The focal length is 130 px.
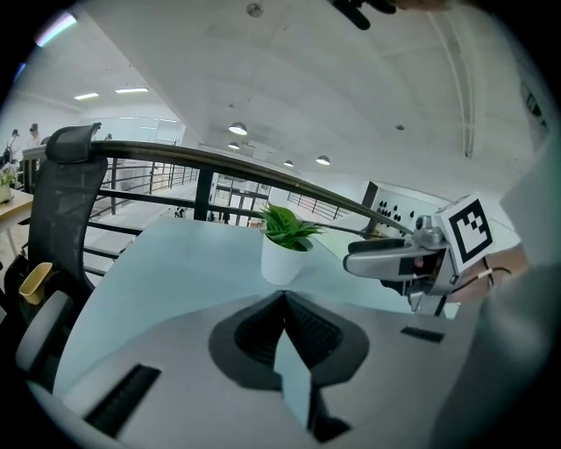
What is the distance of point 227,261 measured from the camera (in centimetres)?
30.2

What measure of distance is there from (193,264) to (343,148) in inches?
244.36

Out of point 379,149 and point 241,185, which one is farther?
point 241,185

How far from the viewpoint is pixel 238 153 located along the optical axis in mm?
6303

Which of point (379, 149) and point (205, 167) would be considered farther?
point (379, 149)

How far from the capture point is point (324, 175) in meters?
6.116

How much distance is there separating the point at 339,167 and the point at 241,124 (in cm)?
397.3

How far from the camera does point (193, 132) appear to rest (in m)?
3.927

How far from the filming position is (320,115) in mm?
3255

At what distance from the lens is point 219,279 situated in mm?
242

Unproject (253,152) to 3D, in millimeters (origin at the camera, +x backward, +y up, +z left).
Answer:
(-6128, 3778, 1356)

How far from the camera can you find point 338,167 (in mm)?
4939

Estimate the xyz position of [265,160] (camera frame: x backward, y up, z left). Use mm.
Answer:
(-6281, 3382, 781)

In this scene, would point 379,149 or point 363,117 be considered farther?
point 379,149

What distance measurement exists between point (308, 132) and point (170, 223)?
18.408 ft

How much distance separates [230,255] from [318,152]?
22.136 ft

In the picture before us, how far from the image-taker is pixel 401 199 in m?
4.232

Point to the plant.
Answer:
(287, 244)
